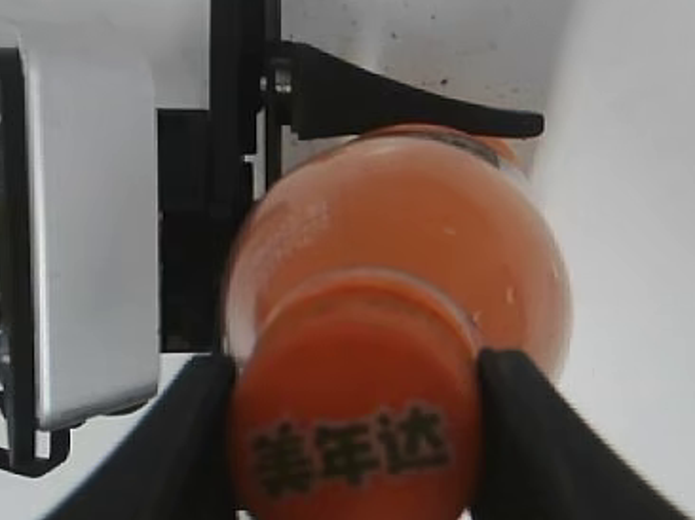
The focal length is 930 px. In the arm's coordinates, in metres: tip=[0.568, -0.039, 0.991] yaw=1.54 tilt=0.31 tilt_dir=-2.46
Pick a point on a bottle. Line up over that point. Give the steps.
Bottle: at (498, 264)
Spot straight below the gripper: (360, 421)
Gap right in the picture ≈ 0.016 m
Gap up in the picture ≈ 0.017 m
Picture right, in the arm's axes = (cos(yaw), sin(yaw)) = (cos(1.54), sin(1.54)) = (0.031, 1.000)
Picture up, in the arm's axes = (-sin(yaw), cos(yaw)) = (-1.000, 0.031)
Move = gap right × picture right + gap up × picture up = 0.016 × (0.031, 1.000) + 0.017 × (-1.000, 0.031) = (-0.017, 0.017) m
Goal = tip + move = (0.568, -0.039) + (-0.017, 0.017) = (0.551, -0.022) m
Length of the move = √((-0.017)² + 0.017²) = 0.024 m
Lined up before moving (within 0.02 m)? 0.024 ≥ 0.02, so no
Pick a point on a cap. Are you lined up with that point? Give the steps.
Cap: at (356, 443)
Spot straight below the gripper: (360, 421)
Gap right in the picture ≈ 0.004 m
Gap up in the picture ≈ 0.007 m, after correcting for the viewing angle (in raw pixels, the point is below the landing spot)
Picture right, in the arm's axes = (cos(yaw), sin(yaw)) = (cos(1.54), sin(1.54)) = (0.031, 1.000)
Picture up, in the arm's axes = (-sin(yaw), cos(yaw)) = (-1.000, 0.031)
Move = gap right × picture right + gap up × picture up = 0.004 × (0.031, 1.000) + 0.007 × (-1.000, 0.031) = (-0.007, 0.004) m
Goal = tip + move = (0.568, -0.039) + (-0.007, 0.004) = (0.561, -0.035) m
Length of the move = √((-0.007)² + 0.004²) = 0.008 m
Lined up (within 0.02 m)? 0.008 < 0.02, so yes
